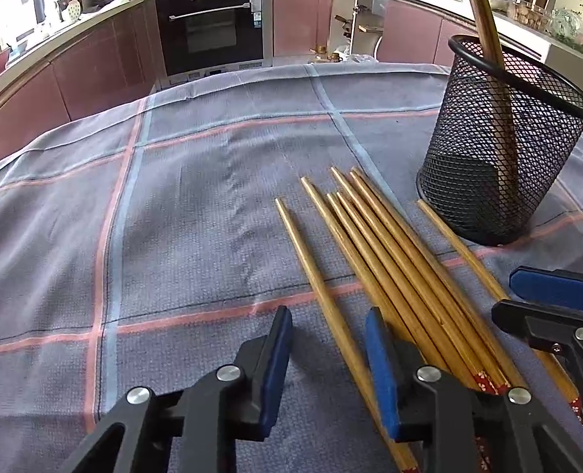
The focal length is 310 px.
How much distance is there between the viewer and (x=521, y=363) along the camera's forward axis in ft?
0.34

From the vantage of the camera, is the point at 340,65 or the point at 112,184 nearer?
the point at 112,184

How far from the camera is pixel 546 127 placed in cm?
9.1

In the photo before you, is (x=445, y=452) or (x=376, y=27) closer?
(x=445, y=452)

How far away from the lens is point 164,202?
0.17m

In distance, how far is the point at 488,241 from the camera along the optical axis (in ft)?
0.49

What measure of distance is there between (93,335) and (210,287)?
67 mm

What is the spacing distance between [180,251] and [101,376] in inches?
3.01

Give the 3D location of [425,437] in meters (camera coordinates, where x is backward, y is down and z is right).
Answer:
(-0.060, 0.051, 0.032)

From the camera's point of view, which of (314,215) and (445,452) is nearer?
(445,452)

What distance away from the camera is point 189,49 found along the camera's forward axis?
1.87 m

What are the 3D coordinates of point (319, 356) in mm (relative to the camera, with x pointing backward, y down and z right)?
(-118, 49, 11)

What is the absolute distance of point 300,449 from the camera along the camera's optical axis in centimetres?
9.4

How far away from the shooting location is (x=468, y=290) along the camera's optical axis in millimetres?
133

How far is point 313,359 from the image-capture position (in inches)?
4.60

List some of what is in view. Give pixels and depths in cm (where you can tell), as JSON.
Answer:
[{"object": "checked tablecloth", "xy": [176, 217], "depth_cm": 16.7}, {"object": "oven", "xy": [213, 28], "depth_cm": 179.0}, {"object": "black mesh holder", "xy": [499, 147]}]

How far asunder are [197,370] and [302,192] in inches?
4.45

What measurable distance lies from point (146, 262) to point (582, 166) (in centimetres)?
38.6
